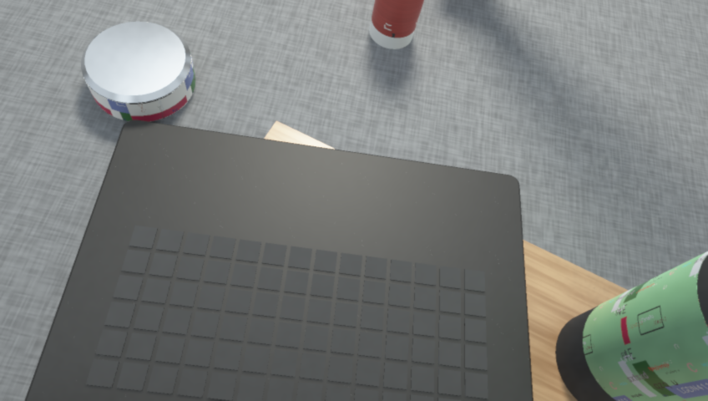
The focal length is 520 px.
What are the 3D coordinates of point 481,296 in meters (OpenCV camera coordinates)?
(0.095, 0.072, 0.391)

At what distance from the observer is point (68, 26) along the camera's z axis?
47.0 centimetres

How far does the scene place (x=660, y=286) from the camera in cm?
29.3

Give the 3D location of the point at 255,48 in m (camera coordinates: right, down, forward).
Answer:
(-0.091, -0.142, 0.486)

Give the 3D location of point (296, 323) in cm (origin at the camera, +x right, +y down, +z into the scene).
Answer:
(-4.0, 8.6, 36.5)

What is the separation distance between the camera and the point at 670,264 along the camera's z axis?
440mm

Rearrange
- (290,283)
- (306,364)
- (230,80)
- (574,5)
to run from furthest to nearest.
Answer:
1. (574,5)
2. (230,80)
3. (290,283)
4. (306,364)

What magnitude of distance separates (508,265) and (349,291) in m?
0.13

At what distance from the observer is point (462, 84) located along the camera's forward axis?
1.637ft

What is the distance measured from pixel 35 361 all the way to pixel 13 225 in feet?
0.34

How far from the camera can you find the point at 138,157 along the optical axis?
406 mm

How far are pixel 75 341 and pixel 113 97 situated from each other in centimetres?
18.3

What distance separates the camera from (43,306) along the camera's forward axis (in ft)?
1.18

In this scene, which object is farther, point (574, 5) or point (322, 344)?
point (574, 5)

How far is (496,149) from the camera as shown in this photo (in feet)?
1.54

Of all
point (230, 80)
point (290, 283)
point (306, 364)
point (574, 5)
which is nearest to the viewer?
point (306, 364)

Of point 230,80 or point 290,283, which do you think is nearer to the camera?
point 290,283

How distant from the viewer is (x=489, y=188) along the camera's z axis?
0.44 meters

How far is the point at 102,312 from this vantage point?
35.1 centimetres

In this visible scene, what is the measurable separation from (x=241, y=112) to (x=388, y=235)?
168mm

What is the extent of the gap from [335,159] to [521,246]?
0.17 m

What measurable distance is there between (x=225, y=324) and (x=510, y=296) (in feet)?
0.69
